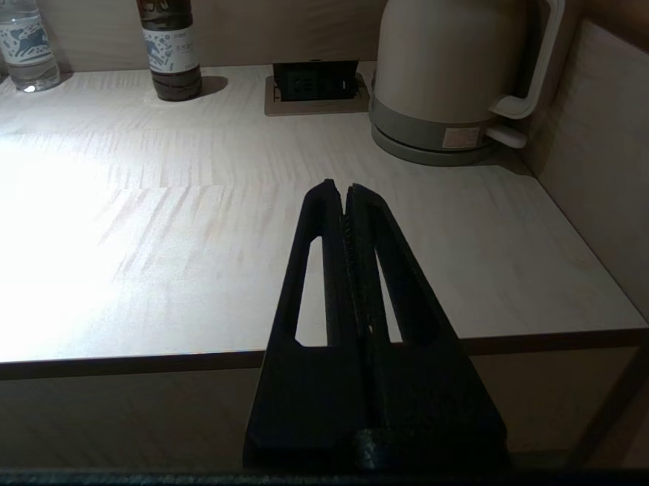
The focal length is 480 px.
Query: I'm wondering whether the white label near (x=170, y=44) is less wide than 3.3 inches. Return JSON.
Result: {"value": true}
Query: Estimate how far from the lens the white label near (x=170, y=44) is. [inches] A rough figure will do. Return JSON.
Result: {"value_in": 23}
